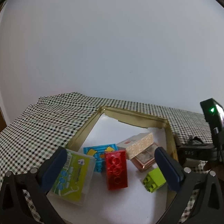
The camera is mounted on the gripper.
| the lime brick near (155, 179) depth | 0.12 m |
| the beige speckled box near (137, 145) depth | 0.17 m |
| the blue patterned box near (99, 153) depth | 0.16 m |
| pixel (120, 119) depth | 0.28 m |
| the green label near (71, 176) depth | 0.11 m |
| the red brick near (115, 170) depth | 0.13 m |
